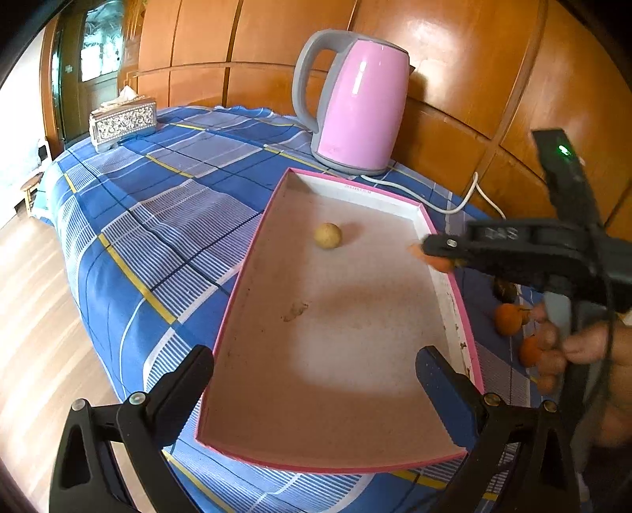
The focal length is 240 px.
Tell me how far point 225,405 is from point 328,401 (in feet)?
0.22

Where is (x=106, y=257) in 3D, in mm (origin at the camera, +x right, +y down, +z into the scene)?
(-209, -18, 179)

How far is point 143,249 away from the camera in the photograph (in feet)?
0.64

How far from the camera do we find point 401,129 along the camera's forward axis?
44.7 centimetres

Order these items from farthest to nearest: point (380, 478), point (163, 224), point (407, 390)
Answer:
point (163, 224)
point (407, 390)
point (380, 478)

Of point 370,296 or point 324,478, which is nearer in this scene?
point 324,478

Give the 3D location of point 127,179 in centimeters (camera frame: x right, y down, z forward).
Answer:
(-28.8, -14.9, 27.2)

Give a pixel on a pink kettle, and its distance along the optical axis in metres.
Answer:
(358, 107), 0.298 metres

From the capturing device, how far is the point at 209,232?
22.7 centimetres

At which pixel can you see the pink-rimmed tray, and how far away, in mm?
(253, 253), 190 mm

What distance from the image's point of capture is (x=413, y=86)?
1.209 feet

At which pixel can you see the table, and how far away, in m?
(150, 221), 0.220 m

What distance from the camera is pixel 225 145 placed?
388mm

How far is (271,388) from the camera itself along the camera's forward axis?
0.470ft

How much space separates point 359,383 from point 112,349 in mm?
218

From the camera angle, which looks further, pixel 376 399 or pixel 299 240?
pixel 299 240

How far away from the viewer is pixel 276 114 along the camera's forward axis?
0.57 metres

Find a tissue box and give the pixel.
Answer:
(123, 123)

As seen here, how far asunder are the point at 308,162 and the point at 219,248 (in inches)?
9.64

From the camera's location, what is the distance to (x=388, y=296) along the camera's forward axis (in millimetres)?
215

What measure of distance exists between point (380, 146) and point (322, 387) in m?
0.36
